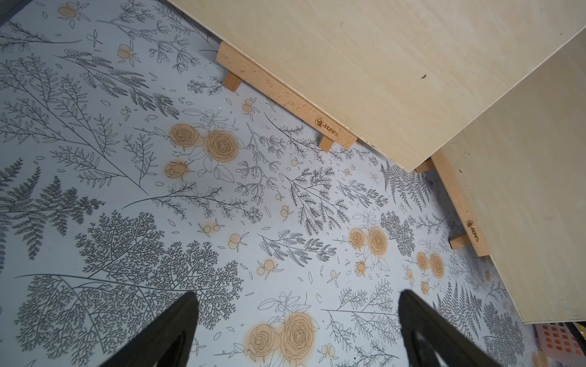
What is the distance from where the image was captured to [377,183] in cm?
35.9

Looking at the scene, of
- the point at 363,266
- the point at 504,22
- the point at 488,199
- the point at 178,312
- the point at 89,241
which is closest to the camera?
the point at 178,312

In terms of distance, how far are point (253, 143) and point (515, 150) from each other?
1.354 feet

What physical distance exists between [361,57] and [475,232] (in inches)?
14.41

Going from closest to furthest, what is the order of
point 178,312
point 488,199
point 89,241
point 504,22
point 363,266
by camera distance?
point 178,312, point 89,241, point 504,22, point 363,266, point 488,199

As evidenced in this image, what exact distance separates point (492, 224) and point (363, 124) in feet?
0.999

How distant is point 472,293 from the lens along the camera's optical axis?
395 mm

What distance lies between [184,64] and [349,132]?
223 millimetres

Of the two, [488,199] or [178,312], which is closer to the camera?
[178,312]

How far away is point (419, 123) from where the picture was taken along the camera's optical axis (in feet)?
0.896

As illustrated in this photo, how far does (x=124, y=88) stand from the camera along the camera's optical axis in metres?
0.216

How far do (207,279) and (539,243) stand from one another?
497 millimetres

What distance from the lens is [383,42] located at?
0.219m

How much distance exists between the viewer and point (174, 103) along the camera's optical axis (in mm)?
236

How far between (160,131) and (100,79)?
0.233 feet

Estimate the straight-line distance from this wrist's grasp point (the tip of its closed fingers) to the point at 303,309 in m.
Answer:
0.167

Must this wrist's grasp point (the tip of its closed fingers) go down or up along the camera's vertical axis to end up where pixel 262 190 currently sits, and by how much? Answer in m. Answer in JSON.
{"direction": "up", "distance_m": 0.041}

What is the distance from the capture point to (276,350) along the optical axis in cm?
21.3

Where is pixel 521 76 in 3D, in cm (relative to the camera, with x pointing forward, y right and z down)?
(23.3, 25.6, -11.2)

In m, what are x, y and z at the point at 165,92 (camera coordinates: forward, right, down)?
(0.234, -0.149, -0.095)

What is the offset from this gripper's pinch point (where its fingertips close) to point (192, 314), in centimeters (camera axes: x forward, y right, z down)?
(0.2, -4.9, 0.8)

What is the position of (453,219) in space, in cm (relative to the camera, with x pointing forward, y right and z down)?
(43.9, 33.7, 7.5)

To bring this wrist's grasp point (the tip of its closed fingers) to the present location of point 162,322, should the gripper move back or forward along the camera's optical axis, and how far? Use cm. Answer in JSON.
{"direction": "back", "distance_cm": 1.8}

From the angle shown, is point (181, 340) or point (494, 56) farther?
point (494, 56)

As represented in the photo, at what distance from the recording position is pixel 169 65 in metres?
0.245

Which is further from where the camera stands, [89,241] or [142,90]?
[142,90]

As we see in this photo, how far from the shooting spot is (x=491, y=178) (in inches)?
13.85
